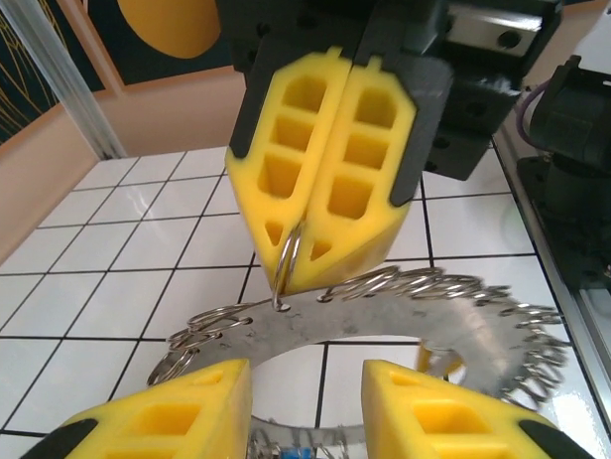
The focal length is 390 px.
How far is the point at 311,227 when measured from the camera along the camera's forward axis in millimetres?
100

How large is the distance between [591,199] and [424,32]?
351 millimetres

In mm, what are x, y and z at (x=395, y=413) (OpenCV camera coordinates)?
(15, 32, 67)

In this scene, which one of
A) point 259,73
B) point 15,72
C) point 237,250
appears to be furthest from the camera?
point 15,72

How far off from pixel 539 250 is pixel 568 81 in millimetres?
155

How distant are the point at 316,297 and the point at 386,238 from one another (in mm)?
24

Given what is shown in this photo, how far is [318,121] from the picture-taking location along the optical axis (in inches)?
4.05

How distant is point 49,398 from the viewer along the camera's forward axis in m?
0.37

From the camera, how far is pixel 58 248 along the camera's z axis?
1.853ft

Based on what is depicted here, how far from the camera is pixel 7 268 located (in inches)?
21.84

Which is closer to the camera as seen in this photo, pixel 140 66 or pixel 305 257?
pixel 305 257

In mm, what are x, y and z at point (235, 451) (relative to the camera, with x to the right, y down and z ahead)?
(-14, 45, 78)

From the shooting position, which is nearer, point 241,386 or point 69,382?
point 241,386

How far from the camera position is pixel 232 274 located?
1.478ft

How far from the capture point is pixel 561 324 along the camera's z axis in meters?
0.32

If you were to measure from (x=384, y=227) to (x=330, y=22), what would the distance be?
0.200ft

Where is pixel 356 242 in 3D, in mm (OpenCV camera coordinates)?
(13, 3, 99)

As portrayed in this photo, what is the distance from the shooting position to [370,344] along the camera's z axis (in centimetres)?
34.7

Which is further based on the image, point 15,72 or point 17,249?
point 15,72

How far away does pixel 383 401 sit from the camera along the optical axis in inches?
2.87

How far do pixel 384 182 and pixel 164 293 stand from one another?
1.326 ft

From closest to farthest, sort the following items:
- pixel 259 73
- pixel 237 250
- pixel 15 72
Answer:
pixel 259 73 < pixel 237 250 < pixel 15 72

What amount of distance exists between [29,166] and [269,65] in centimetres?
72.8
